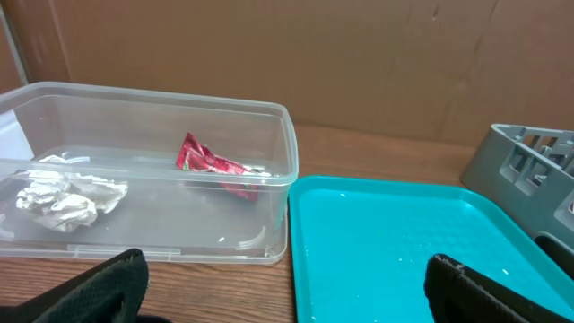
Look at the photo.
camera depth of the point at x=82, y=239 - 27.5 cm
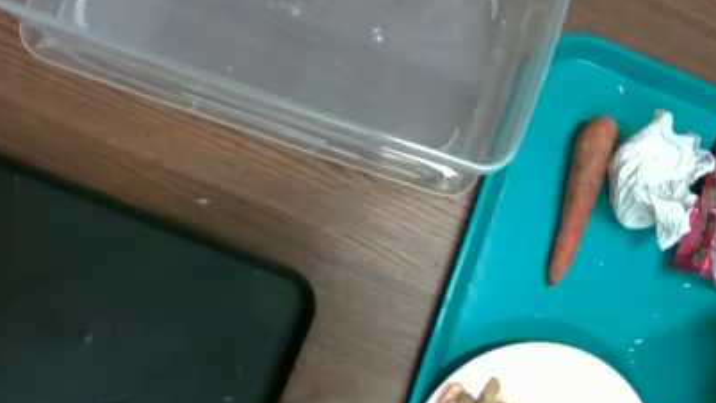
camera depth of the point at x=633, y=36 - 43.6 cm
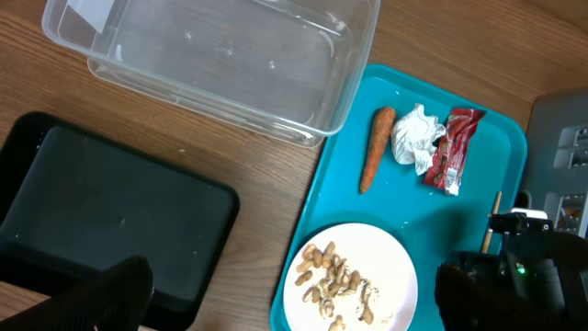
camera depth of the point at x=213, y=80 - 40.2 cm
